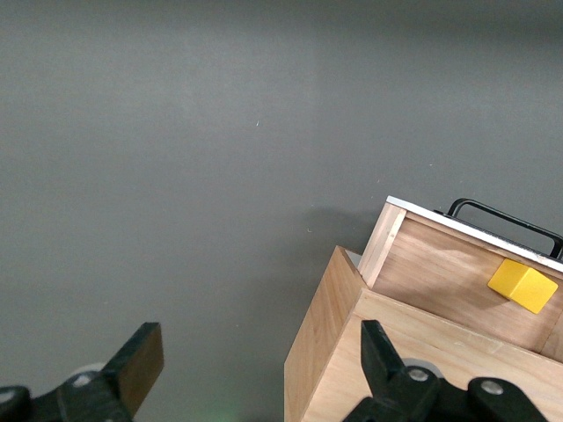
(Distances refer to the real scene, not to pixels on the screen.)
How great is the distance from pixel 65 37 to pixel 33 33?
0.164 ft

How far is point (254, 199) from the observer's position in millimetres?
597

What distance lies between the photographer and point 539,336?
50.1 cm

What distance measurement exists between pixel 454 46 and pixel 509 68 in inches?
3.98

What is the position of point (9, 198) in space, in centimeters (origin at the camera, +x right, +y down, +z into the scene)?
(-48.6, -2.9, 59.6)

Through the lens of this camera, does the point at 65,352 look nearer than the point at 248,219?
No

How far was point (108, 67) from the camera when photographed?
21.95 inches

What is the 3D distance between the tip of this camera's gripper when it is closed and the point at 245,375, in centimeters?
56.1

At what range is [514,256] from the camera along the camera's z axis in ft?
1.444

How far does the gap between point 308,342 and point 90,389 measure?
48.2 centimetres

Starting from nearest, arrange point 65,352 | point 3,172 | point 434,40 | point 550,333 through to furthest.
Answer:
point 550,333 < point 434,40 < point 3,172 < point 65,352

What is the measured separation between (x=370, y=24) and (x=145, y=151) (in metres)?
0.428

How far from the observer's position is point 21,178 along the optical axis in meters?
0.590

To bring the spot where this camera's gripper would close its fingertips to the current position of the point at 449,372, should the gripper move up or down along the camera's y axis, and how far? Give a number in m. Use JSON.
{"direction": "down", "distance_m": 0.133}

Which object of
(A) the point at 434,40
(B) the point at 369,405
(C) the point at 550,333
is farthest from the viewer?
(A) the point at 434,40

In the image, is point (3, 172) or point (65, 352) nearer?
point (3, 172)

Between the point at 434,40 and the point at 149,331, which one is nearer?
the point at 149,331

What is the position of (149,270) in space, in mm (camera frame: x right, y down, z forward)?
(-245, 102, 621)

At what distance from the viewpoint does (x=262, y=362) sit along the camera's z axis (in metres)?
0.656

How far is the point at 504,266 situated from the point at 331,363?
275mm

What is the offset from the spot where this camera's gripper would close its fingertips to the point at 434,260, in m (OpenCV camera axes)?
(0.221, 0.002, 0.314)

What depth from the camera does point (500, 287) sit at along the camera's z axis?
0.460m

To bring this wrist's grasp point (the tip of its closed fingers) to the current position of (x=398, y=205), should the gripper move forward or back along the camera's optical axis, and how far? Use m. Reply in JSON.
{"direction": "forward", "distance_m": 0.261}

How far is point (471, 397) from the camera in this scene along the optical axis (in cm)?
9.6

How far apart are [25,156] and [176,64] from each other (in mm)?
309

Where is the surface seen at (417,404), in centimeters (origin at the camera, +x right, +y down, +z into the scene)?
(3.6, 5.1, 9.1)

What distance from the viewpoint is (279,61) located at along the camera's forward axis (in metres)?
0.556
